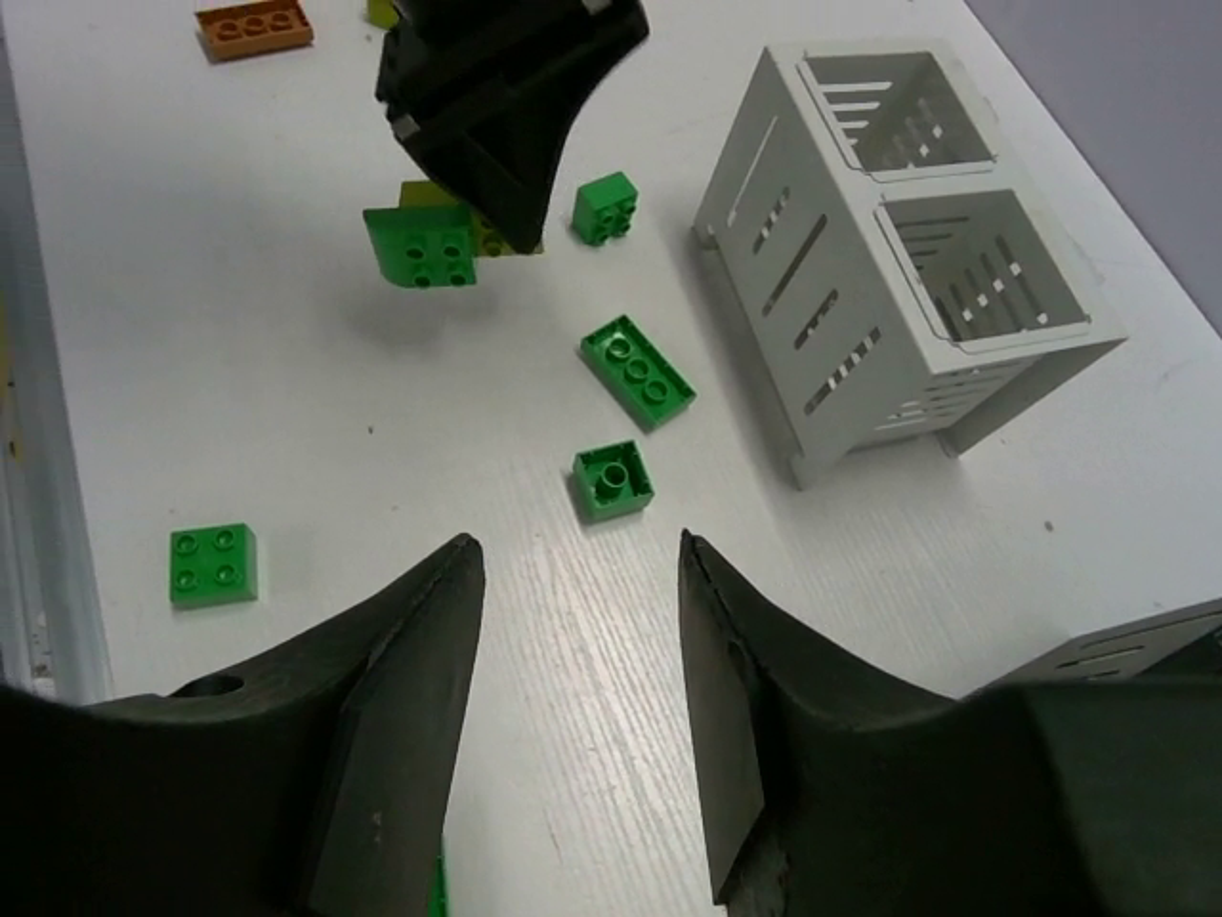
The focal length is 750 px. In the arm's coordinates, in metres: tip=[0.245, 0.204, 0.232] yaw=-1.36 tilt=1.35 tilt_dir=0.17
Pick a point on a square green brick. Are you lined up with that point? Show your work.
Square green brick: at (214, 564)
Where the gripper would land if lowered vertically: (510, 711)
Error right in the picture ≈ -0.135 m
Error up in the picture ≈ 0.054 m
Picture right, in the arm's axes = (cos(yaw), sin(yaw)) = (cos(-1.36), sin(-1.36)) = (0.209, -0.978)
Picture up, in the arm's axes = (-sin(yaw), cos(yaw)) = (0.978, 0.209)
Move = error right · picture right + error up · picture up = -0.135 · (0.209, -0.978) + 0.054 · (0.978, 0.209) = (0.025, 0.143) m
Goal = tip + move = (0.245, 0.204) + (0.025, 0.143) = (0.270, 0.347) m
Distance to move = √(0.025² + 0.143²) = 0.145 m
Lined up (within 0.02 m)? 0.145 ≥ 0.02, so no
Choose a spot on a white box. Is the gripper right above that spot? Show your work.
White box: at (919, 297)
Where the gripper would land if lowered vertically: (510, 711)
Error right in the picture ≈ 0.150 m
Error up in the picture ≈ 0.151 m
Picture right, in the arm's axes = (cos(yaw), sin(yaw)) = (cos(-1.36), sin(-1.36)) = (0.209, -0.978)
Picture up, in the arm's axes = (-sin(yaw), cos(yaw)) = (0.978, 0.209)
Move = error right · picture right + error up · picture up = 0.150 · (0.209, -0.978) + 0.151 · (0.978, 0.209) = (0.179, -0.115) m
Goal = tip + move = (0.245, 0.204) + (0.179, -0.115) = (0.424, 0.089) m
Distance to move = √(0.179² + (-0.115)²) = 0.213 m
Lined up (within 0.02 m)? 0.213 ≥ 0.02, so no
